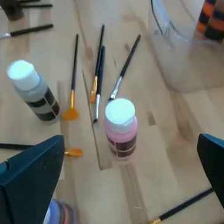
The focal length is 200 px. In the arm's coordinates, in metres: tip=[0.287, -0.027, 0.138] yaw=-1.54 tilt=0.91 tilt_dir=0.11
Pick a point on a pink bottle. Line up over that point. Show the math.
Pink bottle: at (120, 127)
Where the gripper would land: (138, 192)
Error right in the image ~ -0.013 m
Error up in the image ~ 0.038 m
Image right, in the arm's axes = (cos(yaw), sin(yaw)) = (cos(-1.54), sin(-1.54)) = (0.031, -1.000)
Image up, in the arm's axes = (-sin(yaw), cos(yaw)) = (1.000, 0.031)
Move = error right * image right + error up * image up = -0.013 * (0.031, -1.000) + 0.038 * (1.000, 0.031) = (0.038, 0.014) m
New position = tip + move = (0.287, -0.027) + (0.038, 0.014) = (0.325, -0.013) m
Distance to move = sqrt(0.038**2 + 0.014**2) = 0.040 m
Lined up before moving (within 0.02 m)? 0.040 >= 0.02, so no
